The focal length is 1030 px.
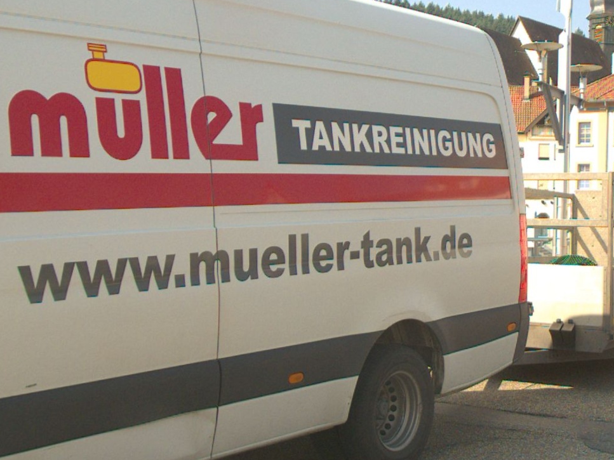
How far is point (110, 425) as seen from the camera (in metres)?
4.23

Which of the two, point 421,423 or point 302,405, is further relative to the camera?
point 421,423

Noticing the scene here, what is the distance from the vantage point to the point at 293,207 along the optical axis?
5072 millimetres

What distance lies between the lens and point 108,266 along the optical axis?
4.27 metres

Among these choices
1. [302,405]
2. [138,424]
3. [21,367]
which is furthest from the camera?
[302,405]

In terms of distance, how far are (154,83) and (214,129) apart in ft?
1.23

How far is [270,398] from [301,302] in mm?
465

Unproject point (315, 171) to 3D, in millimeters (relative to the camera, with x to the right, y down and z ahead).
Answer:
(43, -282, 5209)

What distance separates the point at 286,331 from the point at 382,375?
0.88 m

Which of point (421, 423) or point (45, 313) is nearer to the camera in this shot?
point (45, 313)

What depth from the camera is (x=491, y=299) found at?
21.0ft

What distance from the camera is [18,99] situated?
13.1 feet

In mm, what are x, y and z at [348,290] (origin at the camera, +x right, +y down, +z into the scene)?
(220, 300, 5345)

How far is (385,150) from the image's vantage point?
565 cm

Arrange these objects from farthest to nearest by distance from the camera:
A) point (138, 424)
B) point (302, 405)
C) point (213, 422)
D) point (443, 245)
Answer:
1. point (443, 245)
2. point (302, 405)
3. point (213, 422)
4. point (138, 424)

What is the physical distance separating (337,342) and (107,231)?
5.00 ft

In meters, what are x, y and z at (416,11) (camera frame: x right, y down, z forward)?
(0.66, -1.26, 6.14)

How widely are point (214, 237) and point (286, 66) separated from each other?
0.97 meters

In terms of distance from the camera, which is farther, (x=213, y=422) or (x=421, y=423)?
(x=421, y=423)

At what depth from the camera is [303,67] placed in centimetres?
522

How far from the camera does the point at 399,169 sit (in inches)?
225

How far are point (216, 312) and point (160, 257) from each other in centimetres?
42

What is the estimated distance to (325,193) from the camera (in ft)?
17.2
